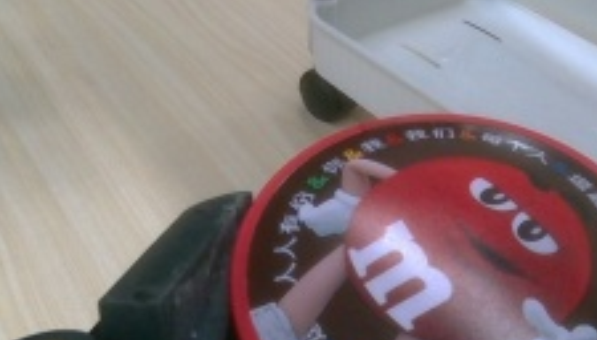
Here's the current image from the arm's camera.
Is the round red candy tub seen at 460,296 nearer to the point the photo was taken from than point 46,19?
Yep
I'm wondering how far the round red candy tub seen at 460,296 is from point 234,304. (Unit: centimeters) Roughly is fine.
3 cm
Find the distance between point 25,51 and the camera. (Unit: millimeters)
424 mm
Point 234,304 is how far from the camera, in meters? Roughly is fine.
0.08 m
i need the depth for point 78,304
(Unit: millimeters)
274 mm
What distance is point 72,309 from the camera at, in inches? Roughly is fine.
11 in
